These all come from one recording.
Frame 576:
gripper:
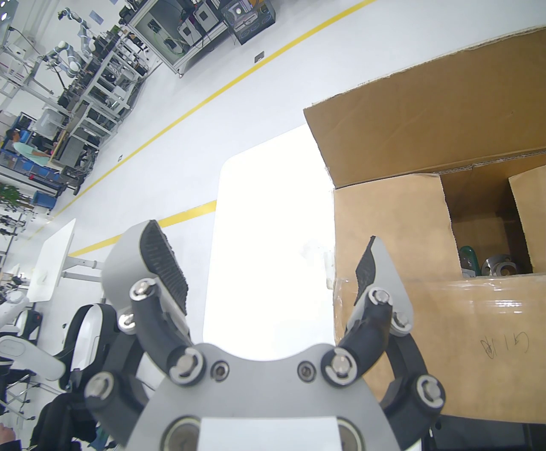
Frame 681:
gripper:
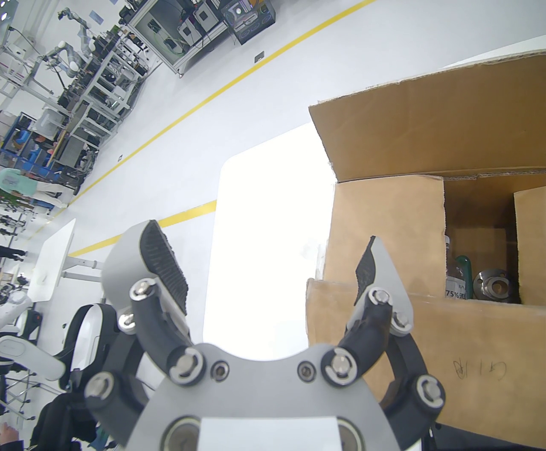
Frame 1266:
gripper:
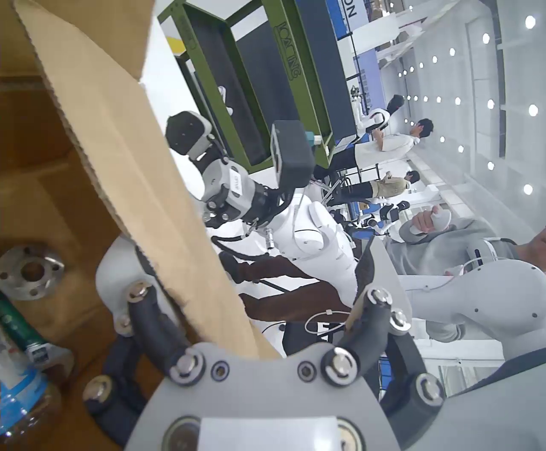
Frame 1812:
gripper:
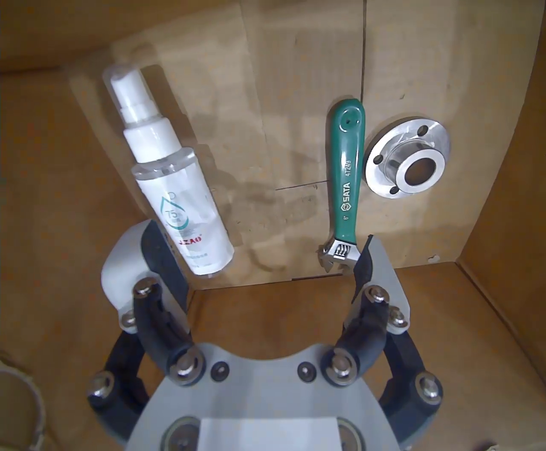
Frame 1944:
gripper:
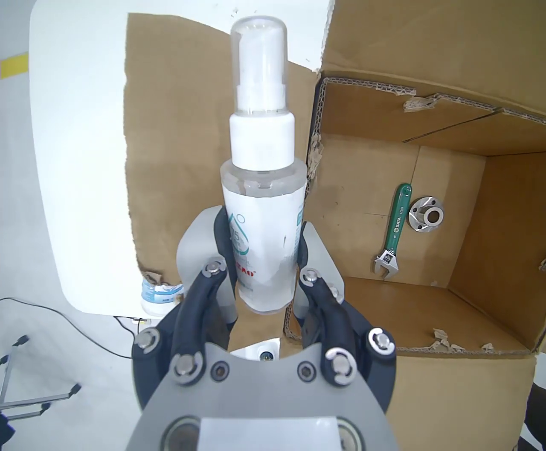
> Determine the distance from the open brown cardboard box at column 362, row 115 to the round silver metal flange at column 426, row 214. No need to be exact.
19 cm
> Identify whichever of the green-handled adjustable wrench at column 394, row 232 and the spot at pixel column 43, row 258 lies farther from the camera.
the spot at pixel column 43, row 258
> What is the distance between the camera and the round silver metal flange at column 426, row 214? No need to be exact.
30 cm
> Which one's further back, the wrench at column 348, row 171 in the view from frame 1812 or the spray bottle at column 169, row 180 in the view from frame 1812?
the wrench
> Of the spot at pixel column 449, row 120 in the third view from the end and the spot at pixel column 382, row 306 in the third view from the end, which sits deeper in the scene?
the spot at pixel column 449, row 120 in the third view from the end
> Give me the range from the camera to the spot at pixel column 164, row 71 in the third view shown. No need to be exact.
38 cm
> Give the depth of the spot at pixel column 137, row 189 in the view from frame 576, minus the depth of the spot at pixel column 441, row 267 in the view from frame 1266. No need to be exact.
184 cm
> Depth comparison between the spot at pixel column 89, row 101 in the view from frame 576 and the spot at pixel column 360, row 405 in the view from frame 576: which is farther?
the spot at pixel column 89, row 101 in the view from frame 576
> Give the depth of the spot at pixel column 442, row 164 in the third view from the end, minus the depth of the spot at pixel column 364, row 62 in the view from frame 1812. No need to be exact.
512 cm
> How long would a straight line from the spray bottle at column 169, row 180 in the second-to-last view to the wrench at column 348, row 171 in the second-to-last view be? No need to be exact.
12 cm
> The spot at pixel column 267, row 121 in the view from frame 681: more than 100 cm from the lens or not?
yes
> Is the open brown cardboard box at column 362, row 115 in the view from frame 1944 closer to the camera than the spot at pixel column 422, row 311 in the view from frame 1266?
yes
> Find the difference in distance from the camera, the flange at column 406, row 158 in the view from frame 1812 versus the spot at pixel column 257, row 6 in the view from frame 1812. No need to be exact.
2 cm
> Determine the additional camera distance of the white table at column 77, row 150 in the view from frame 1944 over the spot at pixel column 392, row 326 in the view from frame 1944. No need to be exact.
9 cm
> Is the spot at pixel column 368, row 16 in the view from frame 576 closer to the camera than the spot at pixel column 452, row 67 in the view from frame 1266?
yes
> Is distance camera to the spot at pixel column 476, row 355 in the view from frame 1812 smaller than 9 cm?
no
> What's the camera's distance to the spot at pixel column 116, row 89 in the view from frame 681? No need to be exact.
365 cm
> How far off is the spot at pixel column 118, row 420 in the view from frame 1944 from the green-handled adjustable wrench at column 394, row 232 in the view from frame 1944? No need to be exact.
204 cm
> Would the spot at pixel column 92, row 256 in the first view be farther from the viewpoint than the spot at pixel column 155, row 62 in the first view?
no
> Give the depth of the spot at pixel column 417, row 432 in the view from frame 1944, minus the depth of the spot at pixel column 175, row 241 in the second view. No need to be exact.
-159 cm
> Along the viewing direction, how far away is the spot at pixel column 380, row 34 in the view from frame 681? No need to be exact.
131 cm
